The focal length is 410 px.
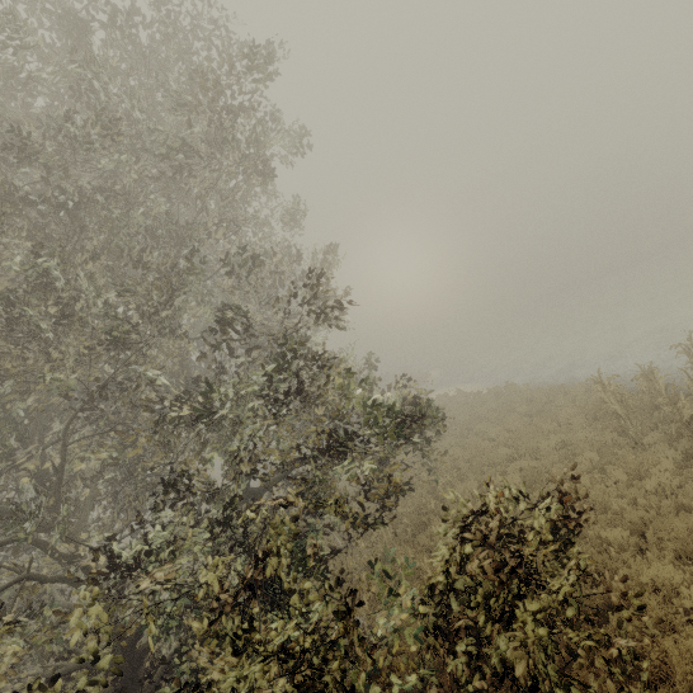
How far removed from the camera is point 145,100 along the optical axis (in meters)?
8.26

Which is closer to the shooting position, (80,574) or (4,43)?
(4,43)

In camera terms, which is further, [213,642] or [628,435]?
[628,435]

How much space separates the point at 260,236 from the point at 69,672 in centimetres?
1144

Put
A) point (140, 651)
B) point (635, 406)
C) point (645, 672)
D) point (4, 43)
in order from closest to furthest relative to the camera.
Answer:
1. point (645, 672)
2. point (4, 43)
3. point (140, 651)
4. point (635, 406)

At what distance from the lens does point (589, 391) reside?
17.7 meters

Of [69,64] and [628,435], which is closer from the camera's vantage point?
[69,64]

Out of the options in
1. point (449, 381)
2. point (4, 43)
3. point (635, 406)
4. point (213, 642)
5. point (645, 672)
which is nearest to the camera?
point (213, 642)

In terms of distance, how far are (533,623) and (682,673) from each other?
2564mm

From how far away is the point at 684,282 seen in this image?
33010 mm

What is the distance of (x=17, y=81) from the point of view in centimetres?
754

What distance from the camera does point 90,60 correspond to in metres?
6.46

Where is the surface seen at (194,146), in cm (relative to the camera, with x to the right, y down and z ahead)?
(-272, -360, 715)

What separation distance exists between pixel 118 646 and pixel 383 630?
5016 mm

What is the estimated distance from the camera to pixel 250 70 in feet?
25.1

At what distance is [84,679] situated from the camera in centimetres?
299

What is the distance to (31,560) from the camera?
6067mm

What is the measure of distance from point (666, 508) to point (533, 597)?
590 cm

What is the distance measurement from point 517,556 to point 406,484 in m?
5.31

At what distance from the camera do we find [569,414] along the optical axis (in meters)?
15.6
